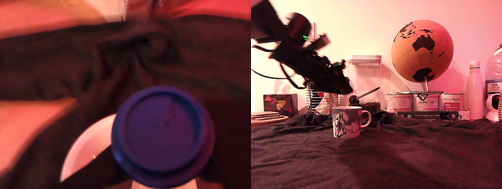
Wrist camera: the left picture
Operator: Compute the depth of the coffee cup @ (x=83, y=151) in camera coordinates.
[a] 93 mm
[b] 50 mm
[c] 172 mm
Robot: c
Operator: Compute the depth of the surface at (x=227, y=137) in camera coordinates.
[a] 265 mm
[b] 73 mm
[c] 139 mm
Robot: a
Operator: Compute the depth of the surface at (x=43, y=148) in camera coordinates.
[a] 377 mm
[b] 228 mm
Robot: b
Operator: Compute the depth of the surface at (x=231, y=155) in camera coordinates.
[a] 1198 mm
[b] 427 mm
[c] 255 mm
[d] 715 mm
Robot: c
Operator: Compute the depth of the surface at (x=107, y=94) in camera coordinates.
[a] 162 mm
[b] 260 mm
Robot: b
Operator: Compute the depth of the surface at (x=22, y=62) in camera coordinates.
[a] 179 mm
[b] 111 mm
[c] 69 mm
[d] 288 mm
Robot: d
